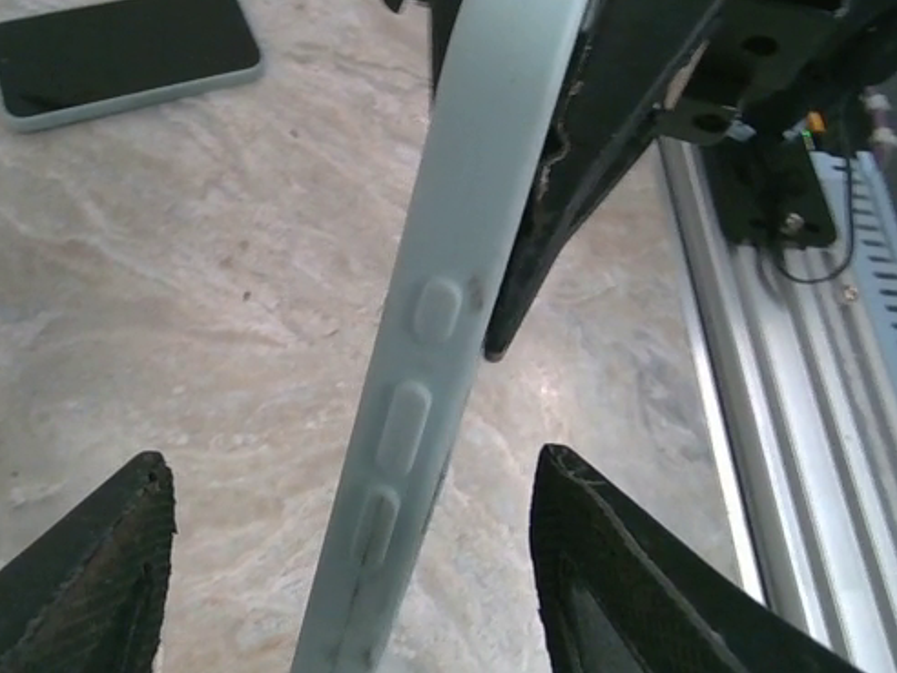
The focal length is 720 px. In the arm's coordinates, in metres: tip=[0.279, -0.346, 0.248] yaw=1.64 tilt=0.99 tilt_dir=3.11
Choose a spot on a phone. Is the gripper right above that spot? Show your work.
Phone: at (97, 61)
Going straight down, the gripper lands at: (354, 488)
Gap right in the picture ~ -0.111 m
Gap up in the picture ~ 0.265 m
Picture right, in the arm's axes = (cos(yaw), sin(yaw)) = (cos(1.64), sin(1.64)) = (-0.069, 0.998)
Picture up, in the arm's axes = (-sin(yaw), cos(yaw)) = (-0.998, -0.069)
Move = gap right * picture right + gap up * picture up = -0.111 * (-0.069, 0.998) + 0.265 * (-0.998, -0.069) = (-0.257, -0.129) m
New position = tip + move = (0.279, -0.346) + (-0.257, -0.129) = (0.022, -0.475) m
Distance to move = sqrt((-0.257)**2 + (-0.129)**2) = 0.288 m
Lined up (within 0.02 m)? 0.288 >= 0.02, so no
